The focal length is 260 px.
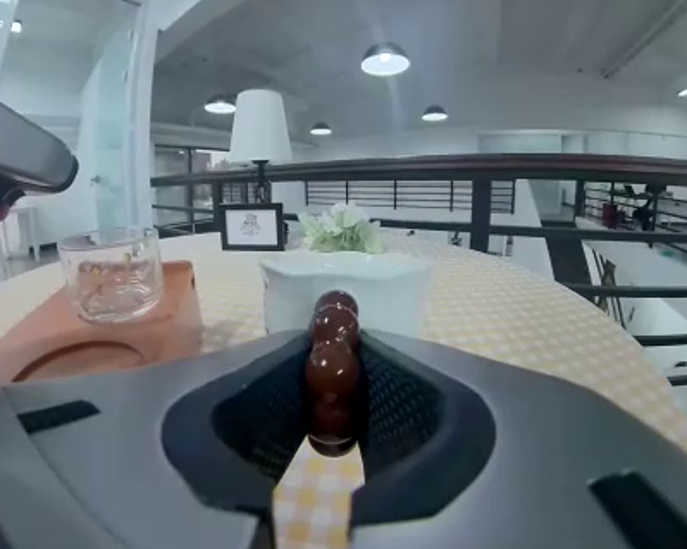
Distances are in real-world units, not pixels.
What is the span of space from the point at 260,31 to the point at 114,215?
9.611 feet

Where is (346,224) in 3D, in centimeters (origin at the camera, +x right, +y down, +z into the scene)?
(0.7, -9.7, 50.5)

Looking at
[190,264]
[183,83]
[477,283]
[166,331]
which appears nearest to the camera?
[166,331]

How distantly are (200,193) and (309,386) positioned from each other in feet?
16.970

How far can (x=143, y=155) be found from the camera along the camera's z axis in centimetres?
135.0

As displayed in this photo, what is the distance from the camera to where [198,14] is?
39.22 inches

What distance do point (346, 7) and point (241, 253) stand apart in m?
3.309

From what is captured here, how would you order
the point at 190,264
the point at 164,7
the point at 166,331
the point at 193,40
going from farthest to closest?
the point at 193,40 > the point at 164,7 > the point at 190,264 > the point at 166,331

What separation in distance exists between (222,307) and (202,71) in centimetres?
489.6

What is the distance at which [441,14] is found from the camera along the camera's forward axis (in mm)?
2022

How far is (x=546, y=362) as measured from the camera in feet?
0.681

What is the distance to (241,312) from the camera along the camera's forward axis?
1.041 ft

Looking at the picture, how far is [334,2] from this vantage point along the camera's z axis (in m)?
1.877

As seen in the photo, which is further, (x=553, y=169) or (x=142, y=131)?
(x=142, y=131)

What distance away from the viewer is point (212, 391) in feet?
0.214

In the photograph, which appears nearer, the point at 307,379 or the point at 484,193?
the point at 307,379

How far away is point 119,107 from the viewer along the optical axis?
1201mm

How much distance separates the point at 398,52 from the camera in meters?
1.786

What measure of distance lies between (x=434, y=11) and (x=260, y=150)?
342.0 centimetres

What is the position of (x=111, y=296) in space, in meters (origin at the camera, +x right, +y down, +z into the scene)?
(-0.159, 0.025, 0.148)

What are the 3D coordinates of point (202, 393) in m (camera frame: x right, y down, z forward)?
(-0.036, 0.033, 0.064)

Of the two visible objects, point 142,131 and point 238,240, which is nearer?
point 238,240

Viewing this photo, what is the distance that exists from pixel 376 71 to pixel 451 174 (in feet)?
7.179
